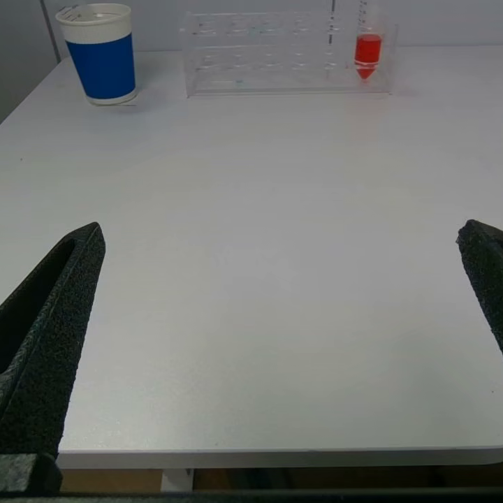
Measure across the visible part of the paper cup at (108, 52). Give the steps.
Physical size: about 6.4 cm
Edge pixels: (71, 56), (132, 51)
Apparent size = sqrt((132 - 71)^2 + (56 - 51)^2) = 61 px
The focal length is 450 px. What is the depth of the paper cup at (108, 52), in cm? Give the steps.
Depth = focal length * physical size / apparent size = 450 * 6.4 / 61 = 47.2 cm
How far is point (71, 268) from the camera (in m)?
0.10
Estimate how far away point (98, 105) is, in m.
0.52
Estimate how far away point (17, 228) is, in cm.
35.0
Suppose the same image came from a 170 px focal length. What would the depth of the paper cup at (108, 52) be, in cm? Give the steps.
Depth = focal length * physical size / apparent size = 170 * 6.4 / 61 = 17.8 cm
